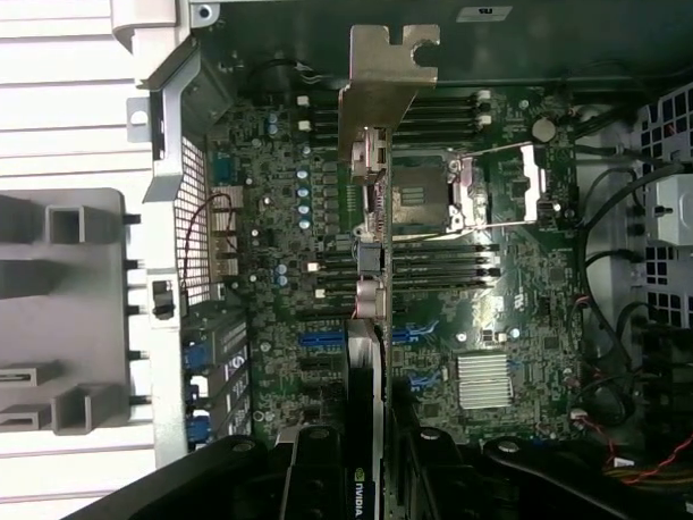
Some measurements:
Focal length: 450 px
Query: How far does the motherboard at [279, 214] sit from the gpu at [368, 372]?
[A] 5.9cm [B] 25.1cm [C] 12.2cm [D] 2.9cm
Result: B
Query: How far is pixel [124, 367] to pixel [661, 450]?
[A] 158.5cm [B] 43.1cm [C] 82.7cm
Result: B
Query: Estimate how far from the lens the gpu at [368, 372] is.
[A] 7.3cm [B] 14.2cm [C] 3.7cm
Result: B
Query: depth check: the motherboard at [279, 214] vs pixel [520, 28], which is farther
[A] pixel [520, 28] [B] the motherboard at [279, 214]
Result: B
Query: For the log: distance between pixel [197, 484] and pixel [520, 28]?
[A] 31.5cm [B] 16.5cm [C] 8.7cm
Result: A
